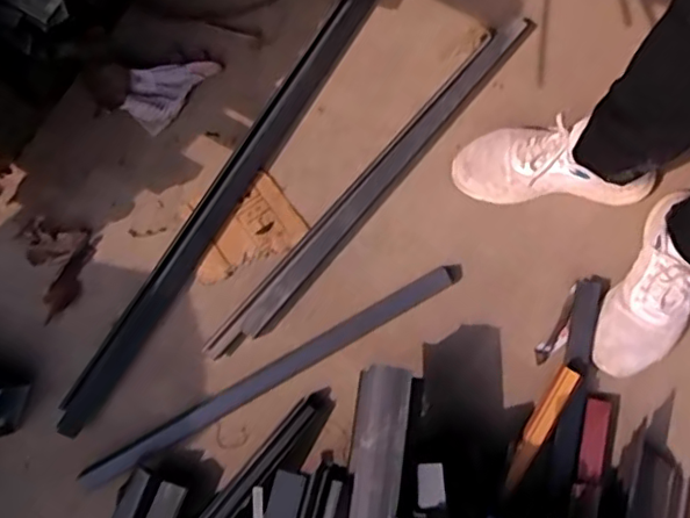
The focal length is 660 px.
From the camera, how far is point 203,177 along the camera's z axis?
1.03m

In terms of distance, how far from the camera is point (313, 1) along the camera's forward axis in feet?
3.56

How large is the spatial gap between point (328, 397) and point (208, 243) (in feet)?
0.94

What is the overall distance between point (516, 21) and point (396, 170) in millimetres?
317

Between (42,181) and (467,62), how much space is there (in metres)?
0.70

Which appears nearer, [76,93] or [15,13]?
[15,13]

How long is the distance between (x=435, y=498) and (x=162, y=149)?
66.2 cm

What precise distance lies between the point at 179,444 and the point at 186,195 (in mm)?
374

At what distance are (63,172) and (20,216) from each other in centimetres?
9.7

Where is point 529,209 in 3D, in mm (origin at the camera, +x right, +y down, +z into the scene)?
(281, -75, 1009)

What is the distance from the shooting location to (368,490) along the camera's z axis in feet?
2.50

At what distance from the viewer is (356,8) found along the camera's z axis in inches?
41.70

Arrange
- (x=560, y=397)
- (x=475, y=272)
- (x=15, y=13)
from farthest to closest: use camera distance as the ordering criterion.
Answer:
(x=475, y=272)
(x=560, y=397)
(x=15, y=13)

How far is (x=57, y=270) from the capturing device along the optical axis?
3.313ft

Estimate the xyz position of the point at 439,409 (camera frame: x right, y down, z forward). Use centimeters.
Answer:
(13.8, 21.9, 96.3)

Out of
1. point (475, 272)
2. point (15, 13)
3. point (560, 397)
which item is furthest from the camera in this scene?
point (475, 272)

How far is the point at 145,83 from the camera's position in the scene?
41.37 inches

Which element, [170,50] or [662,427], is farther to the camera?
[170,50]

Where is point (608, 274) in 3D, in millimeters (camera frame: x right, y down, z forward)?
(386, 23, 967)

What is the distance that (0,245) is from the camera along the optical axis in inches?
40.64

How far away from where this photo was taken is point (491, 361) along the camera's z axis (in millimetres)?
989

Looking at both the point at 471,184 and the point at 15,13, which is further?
the point at 471,184

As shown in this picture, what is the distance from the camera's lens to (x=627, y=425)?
2.939ft
